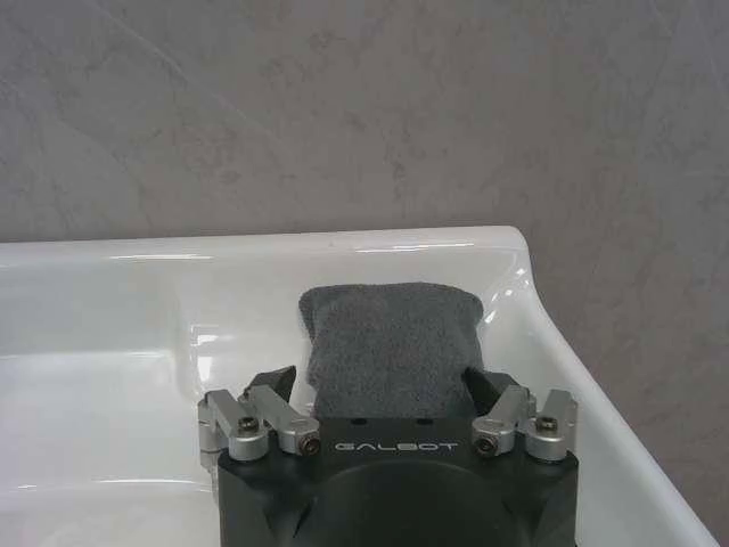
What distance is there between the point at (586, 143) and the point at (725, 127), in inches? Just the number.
3.7
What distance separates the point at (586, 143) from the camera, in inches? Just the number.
11.0
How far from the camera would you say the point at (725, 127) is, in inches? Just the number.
11.1
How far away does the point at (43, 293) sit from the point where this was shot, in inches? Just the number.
10.1
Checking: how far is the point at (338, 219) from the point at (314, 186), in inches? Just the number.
1.1
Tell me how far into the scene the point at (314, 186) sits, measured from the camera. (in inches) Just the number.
10.7
